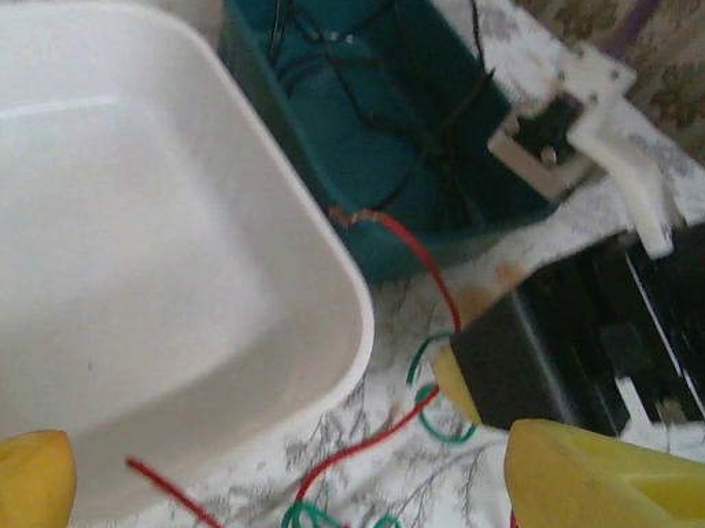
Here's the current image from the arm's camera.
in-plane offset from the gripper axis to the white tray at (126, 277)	Left: 3.1 inches, down: 2.2 inches
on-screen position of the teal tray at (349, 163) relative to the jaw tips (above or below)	Above
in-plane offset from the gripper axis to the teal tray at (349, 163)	Right: 1.8 inches, down: 1.2 inches
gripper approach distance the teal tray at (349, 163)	11.2 inches
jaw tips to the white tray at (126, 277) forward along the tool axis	6.7 inches
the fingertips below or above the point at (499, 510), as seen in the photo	Above
